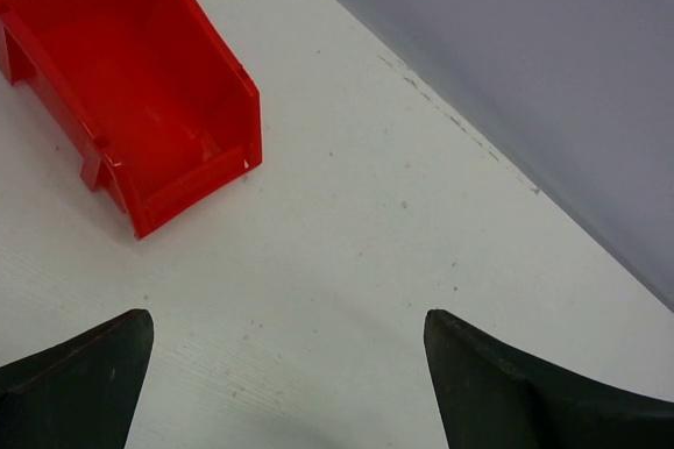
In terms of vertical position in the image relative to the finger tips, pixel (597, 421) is further down.
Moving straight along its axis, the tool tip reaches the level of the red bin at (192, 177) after 182mm.
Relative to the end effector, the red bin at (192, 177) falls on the left.
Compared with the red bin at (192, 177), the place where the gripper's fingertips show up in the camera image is lower.
